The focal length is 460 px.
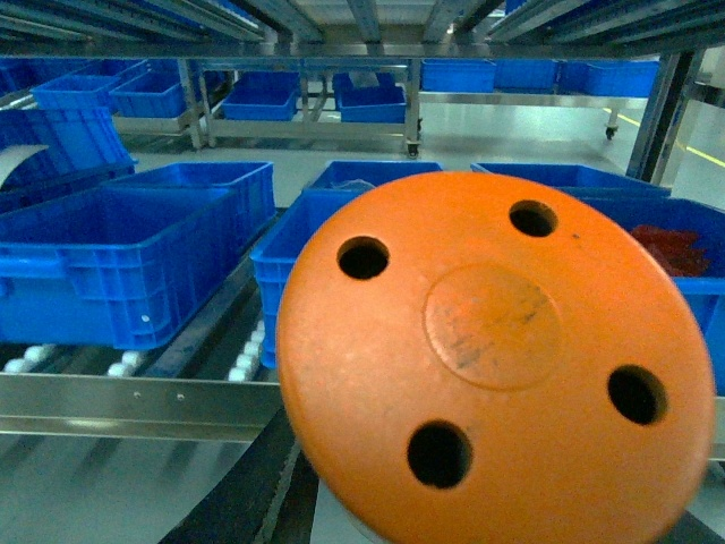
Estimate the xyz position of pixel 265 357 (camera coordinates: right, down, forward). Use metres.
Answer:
(-0.145, 0.103, 0.623)

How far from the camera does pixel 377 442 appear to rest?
6.8 centimetres

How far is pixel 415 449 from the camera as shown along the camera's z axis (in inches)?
2.78

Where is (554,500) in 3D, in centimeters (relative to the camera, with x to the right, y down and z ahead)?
(2.6, 3.1, 6.4)

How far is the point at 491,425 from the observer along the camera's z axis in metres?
0.069

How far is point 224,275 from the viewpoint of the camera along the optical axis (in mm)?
922

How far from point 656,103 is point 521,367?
1.375 metres

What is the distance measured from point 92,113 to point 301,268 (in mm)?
1471

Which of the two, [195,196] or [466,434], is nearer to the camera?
[466,434]

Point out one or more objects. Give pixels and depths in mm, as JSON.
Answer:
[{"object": "orange cap", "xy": [499, 363], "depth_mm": 73}]

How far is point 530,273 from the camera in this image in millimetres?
80

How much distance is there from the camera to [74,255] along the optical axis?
1.980 ft

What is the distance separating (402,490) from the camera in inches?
2.58

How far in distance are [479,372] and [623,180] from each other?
125.7cm

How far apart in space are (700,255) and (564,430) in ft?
3.273

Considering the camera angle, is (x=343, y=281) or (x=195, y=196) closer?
(x=343, y=281)

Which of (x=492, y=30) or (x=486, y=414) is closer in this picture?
(x=486, y=414)

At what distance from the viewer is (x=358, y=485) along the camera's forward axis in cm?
6.6
